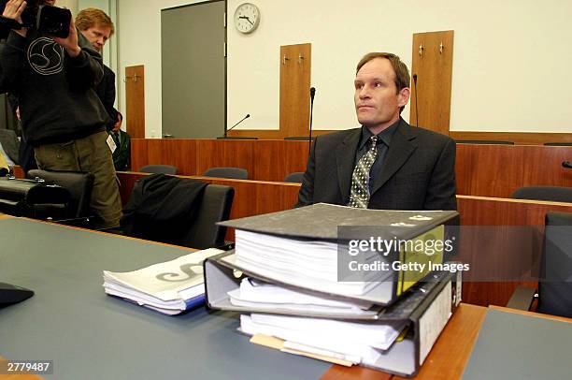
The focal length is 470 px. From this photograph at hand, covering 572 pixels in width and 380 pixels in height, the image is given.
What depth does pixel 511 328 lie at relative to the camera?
77cm

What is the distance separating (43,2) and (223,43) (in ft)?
17.1

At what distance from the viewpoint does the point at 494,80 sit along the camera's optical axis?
5059 millimetres

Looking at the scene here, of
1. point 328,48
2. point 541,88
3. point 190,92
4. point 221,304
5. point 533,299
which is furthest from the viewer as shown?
point 190,92

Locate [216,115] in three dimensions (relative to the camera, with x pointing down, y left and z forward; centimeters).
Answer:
(-115, 108, 721)

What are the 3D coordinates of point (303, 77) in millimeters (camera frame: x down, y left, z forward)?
(-1520, -233, 6297)

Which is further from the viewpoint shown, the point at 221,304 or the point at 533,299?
the point at 533,299

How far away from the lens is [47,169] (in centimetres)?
238

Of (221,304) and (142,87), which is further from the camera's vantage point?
(142,87)

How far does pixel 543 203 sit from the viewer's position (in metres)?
2.04

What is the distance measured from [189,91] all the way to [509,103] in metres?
4.67

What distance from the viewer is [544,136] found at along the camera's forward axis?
479 cm

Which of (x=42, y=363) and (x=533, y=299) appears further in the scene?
(x=533, y=299)

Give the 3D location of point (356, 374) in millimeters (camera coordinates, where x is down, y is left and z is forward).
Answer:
(244, -93, 617)

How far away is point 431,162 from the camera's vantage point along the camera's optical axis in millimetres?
1796

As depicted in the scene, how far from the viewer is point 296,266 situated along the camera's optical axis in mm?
649

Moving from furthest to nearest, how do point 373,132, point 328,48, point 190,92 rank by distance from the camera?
1. point 190,92
2. point 328,48
3. point 373,132

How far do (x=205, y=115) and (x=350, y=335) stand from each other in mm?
6954

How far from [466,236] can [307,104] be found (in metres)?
4.31

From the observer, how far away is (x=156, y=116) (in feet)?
26.1

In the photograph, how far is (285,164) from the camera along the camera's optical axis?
3789 millimetres

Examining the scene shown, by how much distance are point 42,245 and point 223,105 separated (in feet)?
19.9

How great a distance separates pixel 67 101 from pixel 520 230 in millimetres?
2316
